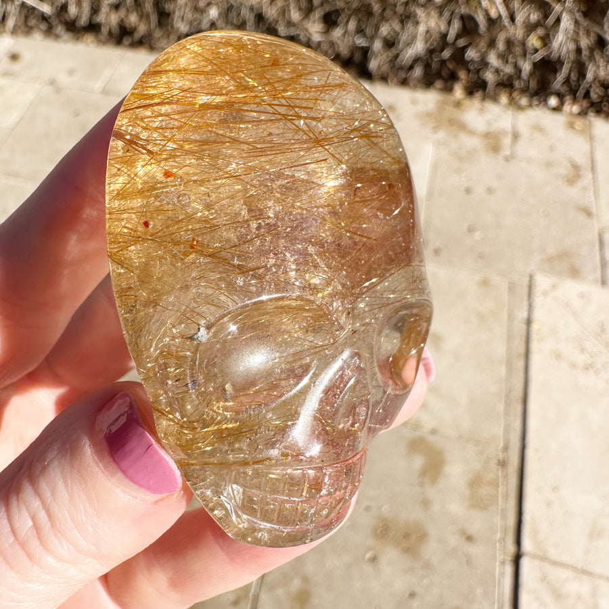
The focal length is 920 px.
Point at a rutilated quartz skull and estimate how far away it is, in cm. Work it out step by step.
Pixel: (265, 275)
Edge pixels: (237, 35), (298, 543)
Span in pixels = sqrt((298 - 237)**2 + (543 - 35)**2) = 512 px
Actual span ~ 7.0 cm
Distance = focal length * actual span / span in pixels = 920 * 7.0 / 512 = 12.6 cm
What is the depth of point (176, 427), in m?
0.12
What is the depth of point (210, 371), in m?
0.12
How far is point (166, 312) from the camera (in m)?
0.12
